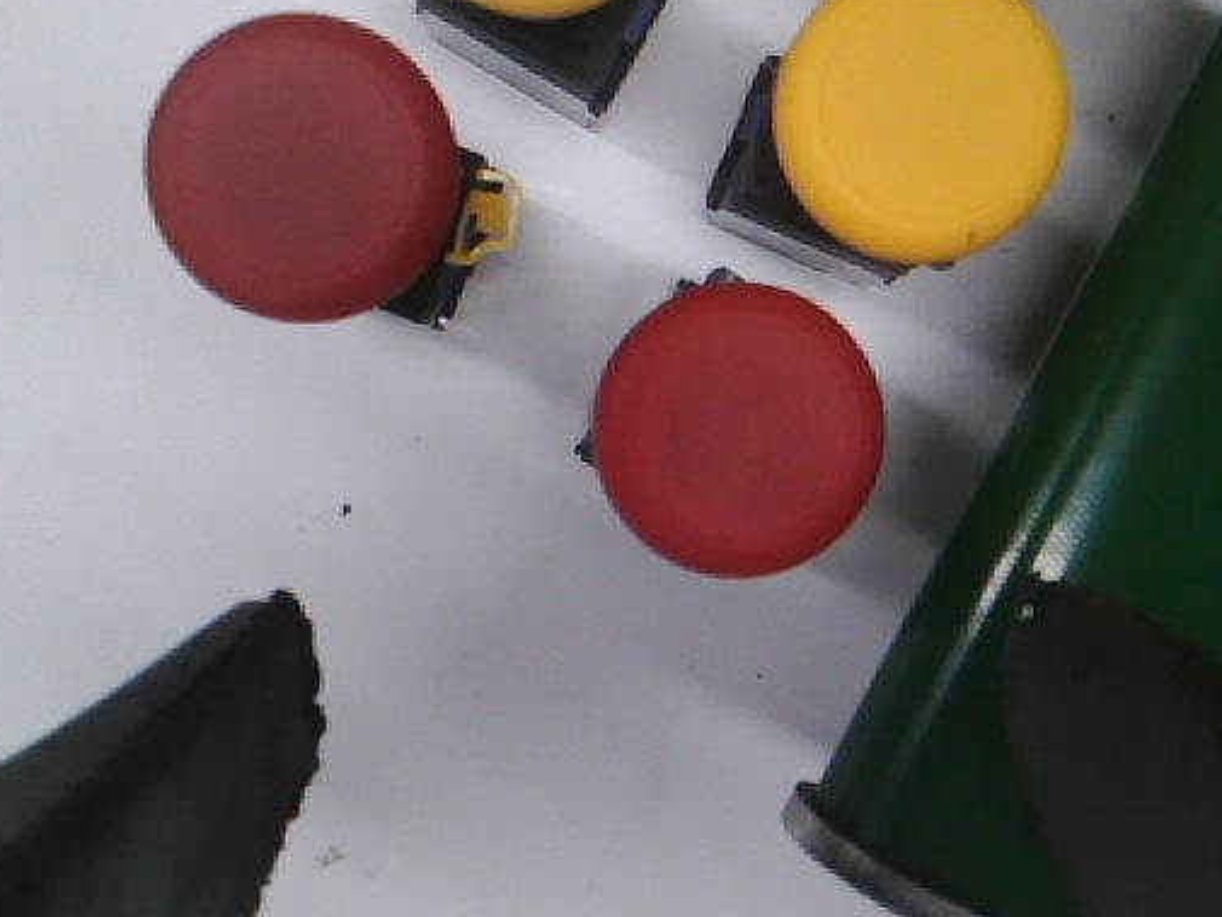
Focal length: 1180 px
Question: What gripper opening do I need for the red button located at (303, 172)?
A: 18 millimetres B: 9 millimetres C: 77 millimetres D: 37 millimetres
Answer: D

Question: Estimate the camera's range to the red button located at (303, 172).
A: 96 millimetres B: 147 millimetres
Answer: B

